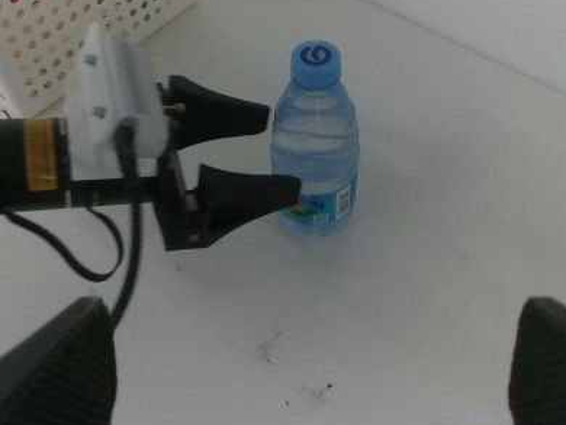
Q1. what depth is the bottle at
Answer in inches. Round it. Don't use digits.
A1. Seventeen inches

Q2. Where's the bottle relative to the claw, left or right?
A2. Right

